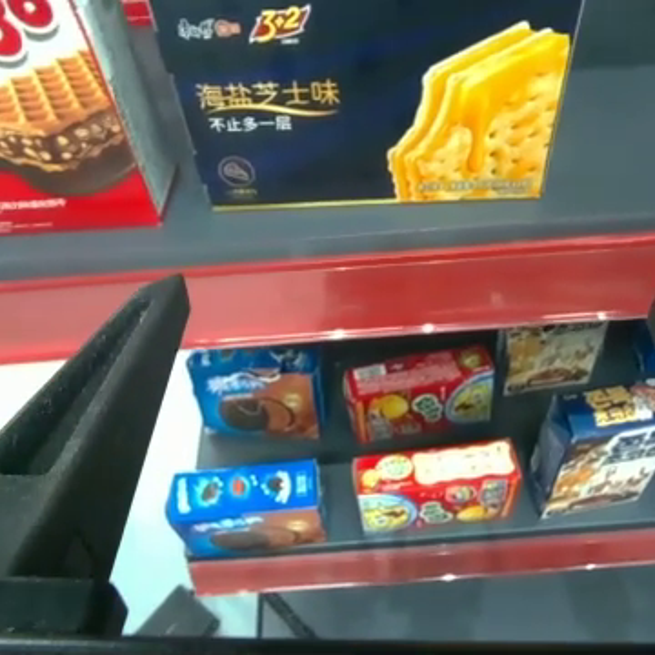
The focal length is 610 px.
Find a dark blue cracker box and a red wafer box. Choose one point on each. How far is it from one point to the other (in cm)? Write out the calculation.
Dark blue cracker box: pixel (370, 95), depth: about 24.1 cm
Red wafer box: pixel (6, 106), depth: about 24.2 cm
Offset across the image: about 14.7 cm
Depth offset = 24.2 - 24.1 = 0.1 cm
Distance = sqrt(offset across the image^2 + depth offset^2) = sqrt(14.7^2 + 0.1^2) = 14.7 cm
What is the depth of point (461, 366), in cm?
59.6
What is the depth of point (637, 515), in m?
0.568
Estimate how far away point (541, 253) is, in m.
0.272
